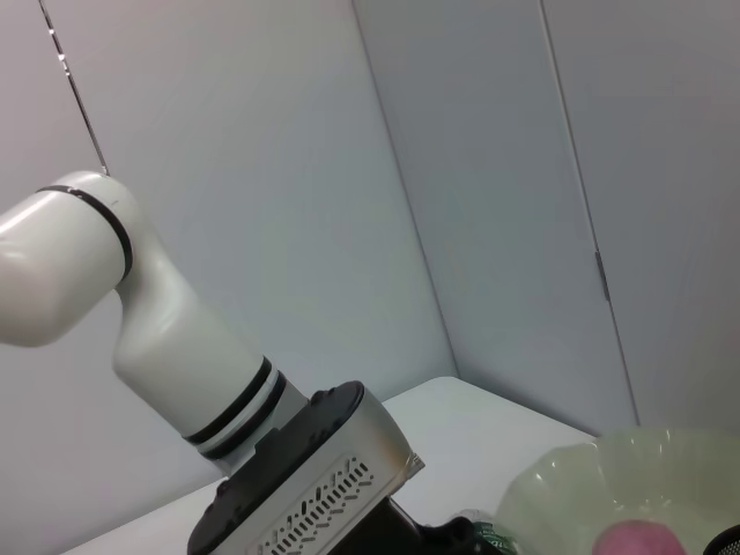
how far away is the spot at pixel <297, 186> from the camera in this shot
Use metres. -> The camera is 0.920 metres from the spot at pixel <297, 186>.
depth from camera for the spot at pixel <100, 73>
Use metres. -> Close to 0.812 metres.
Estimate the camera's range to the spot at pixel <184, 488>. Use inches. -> The spot at pixel <184, 488> sits about 35.6 inches away.
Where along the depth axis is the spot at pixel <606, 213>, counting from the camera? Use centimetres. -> 59.4 centimetres, roughly.
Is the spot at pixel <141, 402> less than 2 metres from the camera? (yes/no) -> Yes
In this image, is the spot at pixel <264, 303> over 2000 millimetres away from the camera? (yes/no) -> No
